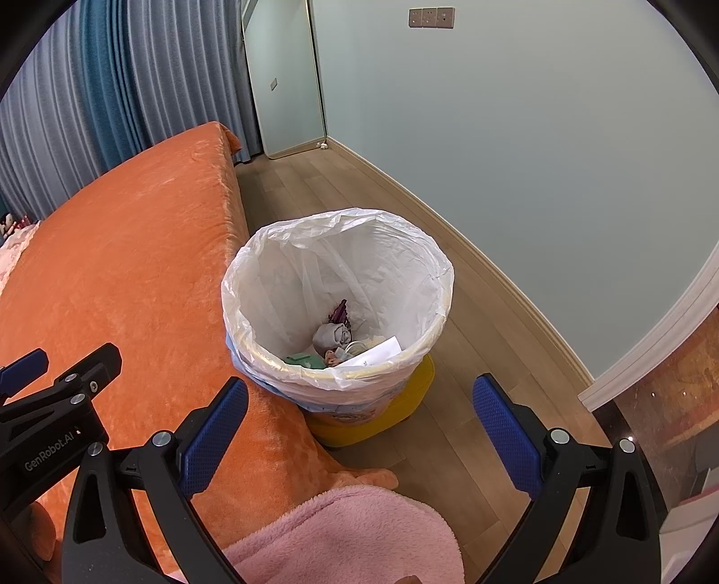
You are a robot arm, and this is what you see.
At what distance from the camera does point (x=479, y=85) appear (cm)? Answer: 63.1 cm
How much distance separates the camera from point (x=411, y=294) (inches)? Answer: 15.4 in
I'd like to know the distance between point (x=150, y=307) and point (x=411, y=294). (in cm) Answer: 38.5 cm
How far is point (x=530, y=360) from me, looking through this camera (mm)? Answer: 789 mm
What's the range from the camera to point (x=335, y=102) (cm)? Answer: 152.6 cm
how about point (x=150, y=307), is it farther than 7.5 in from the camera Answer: yes
